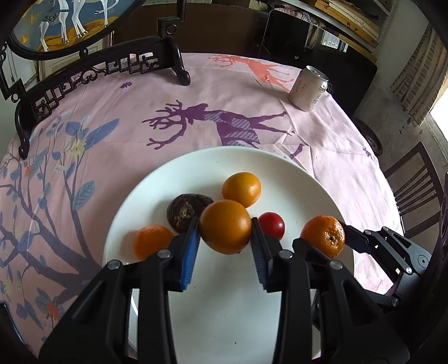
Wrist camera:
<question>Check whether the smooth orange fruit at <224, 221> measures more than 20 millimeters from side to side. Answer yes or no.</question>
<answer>Yes</answer>
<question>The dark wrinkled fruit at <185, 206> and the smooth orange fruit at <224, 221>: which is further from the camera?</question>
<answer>The dark wrinkled fruit</answer>
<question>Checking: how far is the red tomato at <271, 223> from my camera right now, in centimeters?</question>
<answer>Around 15.2 centimeters</answer>
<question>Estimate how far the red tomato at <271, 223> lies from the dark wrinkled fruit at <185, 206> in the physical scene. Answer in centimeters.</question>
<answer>Around 8.0 centimeters</answer>
